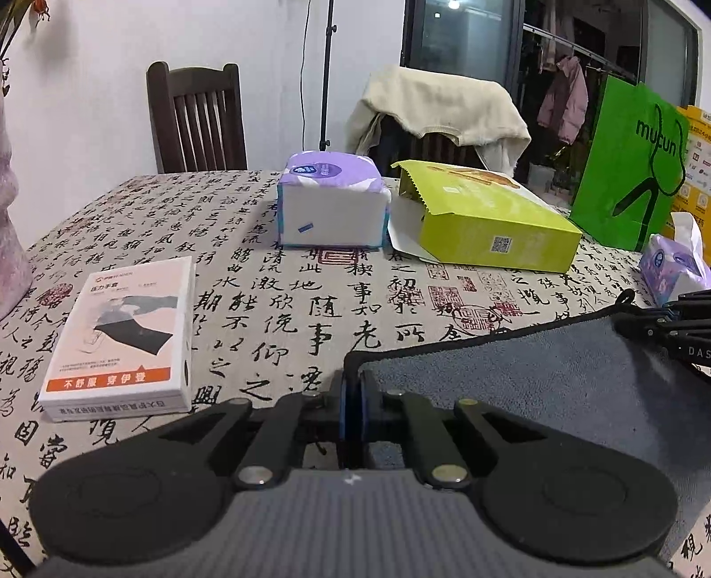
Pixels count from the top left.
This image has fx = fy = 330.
(1) depth from camera for the tablecloth at column 275, row 284
Round it.
Solution: 25 centimetres
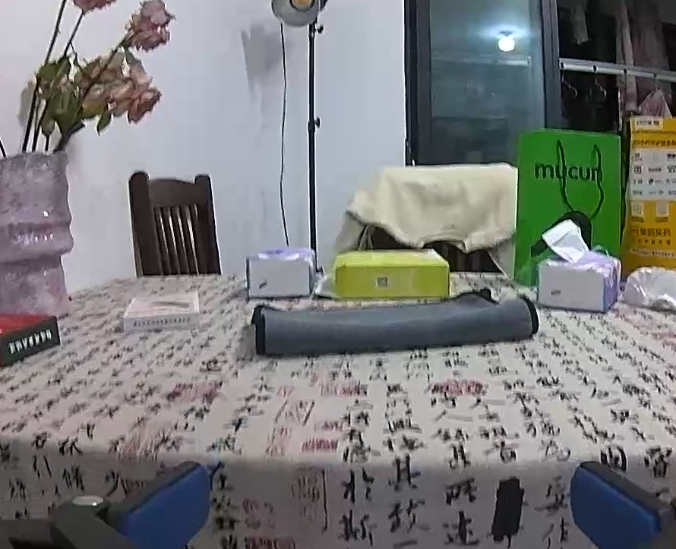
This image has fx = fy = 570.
(2) depth from camera for the table at column 472, row 421
Round it.
Solution: 37 centimetres
